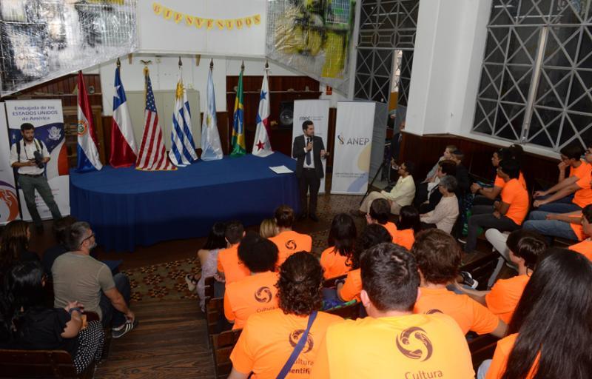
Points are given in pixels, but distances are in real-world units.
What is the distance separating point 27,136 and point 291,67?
13.5ft

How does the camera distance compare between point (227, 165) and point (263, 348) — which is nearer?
point (263, 348)

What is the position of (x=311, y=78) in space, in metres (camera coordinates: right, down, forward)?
(0.30, -2.11, 8.26)

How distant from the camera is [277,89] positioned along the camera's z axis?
27.5 feet

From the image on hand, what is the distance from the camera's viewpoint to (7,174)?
17.3 feet

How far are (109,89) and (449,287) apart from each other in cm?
603

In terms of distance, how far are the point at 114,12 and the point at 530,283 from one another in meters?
5.77

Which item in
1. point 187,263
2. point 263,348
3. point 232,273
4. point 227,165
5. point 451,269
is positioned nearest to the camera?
point 263,348

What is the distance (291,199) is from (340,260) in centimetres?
281

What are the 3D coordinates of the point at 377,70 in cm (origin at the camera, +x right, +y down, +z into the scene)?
(150, -217, 797)

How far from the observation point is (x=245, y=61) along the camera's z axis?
25.7ft

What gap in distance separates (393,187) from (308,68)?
2986 mm

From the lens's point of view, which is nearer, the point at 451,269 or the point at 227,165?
the point at 451,269

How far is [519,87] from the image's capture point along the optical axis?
583cm

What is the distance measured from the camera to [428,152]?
6.48m

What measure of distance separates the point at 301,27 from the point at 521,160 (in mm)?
4021

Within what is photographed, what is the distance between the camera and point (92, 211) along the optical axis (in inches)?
187

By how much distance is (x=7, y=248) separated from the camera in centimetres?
303

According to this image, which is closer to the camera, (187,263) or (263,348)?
(263,348)

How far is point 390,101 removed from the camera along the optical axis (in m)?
7.82

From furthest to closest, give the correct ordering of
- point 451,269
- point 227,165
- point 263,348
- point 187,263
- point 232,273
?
point 227,165 > point 187,263 > point 232,273 > point 451,269 > point 263,348

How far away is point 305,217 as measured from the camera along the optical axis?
614 centimetres

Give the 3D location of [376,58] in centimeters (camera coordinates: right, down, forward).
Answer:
(147, -241, 798)
